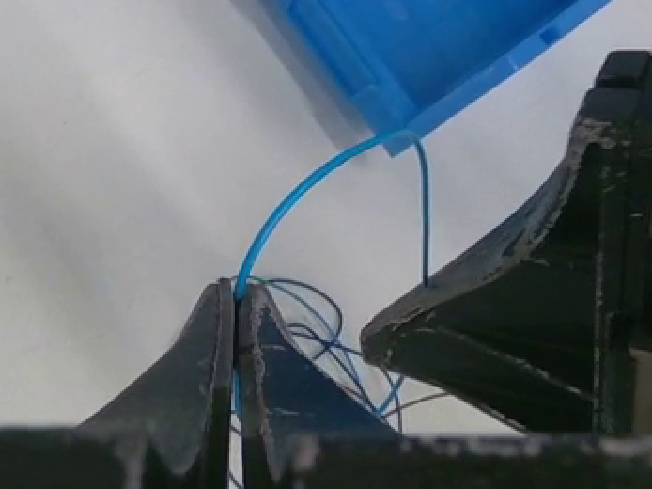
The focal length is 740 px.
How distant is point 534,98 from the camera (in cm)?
51.3

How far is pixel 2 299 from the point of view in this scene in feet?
1.23

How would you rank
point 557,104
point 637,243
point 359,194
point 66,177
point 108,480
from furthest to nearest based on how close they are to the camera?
point 557,104
point 359,194
point 66,177
point 637,243
point 108,480

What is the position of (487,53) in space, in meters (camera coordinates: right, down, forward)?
(0.108, -0.129, 0.504)

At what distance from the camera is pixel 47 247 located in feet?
1.27

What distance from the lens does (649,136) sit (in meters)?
0.16

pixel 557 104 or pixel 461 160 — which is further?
pixel 557 104

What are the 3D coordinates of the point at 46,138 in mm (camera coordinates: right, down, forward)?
(-157, -60, 396)

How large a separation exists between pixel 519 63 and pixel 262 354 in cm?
31.0

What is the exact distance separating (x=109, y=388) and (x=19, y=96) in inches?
6.69

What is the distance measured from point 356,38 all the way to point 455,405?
0.22 meters

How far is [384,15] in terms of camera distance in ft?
1.58

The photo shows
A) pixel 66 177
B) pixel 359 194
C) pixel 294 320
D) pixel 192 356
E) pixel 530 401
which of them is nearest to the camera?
pixel 192 356

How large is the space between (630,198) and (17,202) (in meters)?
0.32

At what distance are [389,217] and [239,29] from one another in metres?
0.15

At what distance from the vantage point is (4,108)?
1.282 ft

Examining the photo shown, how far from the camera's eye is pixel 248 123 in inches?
17.28

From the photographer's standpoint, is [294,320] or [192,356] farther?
[294,320]

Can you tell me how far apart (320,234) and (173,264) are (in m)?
0.09

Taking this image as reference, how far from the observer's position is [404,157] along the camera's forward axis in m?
0.47

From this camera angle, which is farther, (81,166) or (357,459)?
(81,166)

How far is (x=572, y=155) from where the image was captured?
168 millimetres

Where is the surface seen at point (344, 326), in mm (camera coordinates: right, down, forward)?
(10, 48, 438)
